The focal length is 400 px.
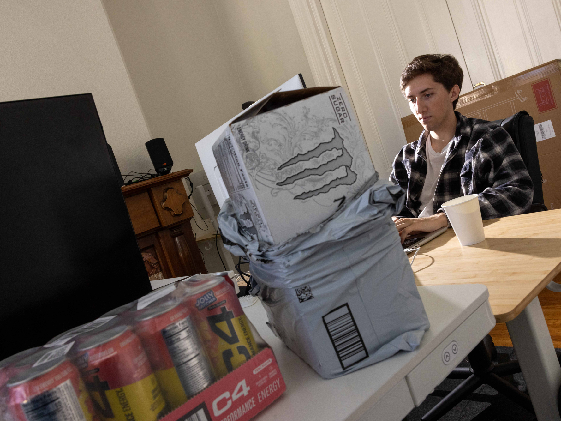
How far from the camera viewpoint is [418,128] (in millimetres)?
2486

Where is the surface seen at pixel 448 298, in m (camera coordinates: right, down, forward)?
(0.26, 0.14, 0.62)

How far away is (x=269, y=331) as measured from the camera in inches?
28.4

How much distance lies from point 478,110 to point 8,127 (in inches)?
86.5

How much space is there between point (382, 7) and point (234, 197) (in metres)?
2.55

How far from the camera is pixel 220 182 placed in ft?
3.48

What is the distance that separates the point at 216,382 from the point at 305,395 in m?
0.12

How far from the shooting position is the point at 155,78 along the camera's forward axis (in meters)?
3.01

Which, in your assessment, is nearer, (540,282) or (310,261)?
(310,261)

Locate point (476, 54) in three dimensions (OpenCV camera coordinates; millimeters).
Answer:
(1122, -892, 2270)

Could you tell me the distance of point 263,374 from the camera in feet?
1.56

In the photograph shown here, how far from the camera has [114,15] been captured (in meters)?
2.88

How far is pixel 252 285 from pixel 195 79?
288 centimetres

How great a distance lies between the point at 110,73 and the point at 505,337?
251cm

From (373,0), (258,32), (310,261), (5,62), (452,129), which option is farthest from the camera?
(258,32)

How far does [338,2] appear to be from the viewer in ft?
8.95

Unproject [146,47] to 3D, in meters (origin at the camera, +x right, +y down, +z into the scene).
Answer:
(-1.00, -1.22, 3.00)

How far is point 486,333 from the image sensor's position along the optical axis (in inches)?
23.8

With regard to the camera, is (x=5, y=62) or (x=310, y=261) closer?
(x=310, y=261)

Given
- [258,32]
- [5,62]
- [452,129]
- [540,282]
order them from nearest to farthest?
[540,282], [452,129], [5,62], [258,32]

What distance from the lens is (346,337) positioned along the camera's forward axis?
0.50m

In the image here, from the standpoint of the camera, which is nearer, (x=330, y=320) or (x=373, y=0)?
(x=330, y=320)

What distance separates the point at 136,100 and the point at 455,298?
233 centimetres
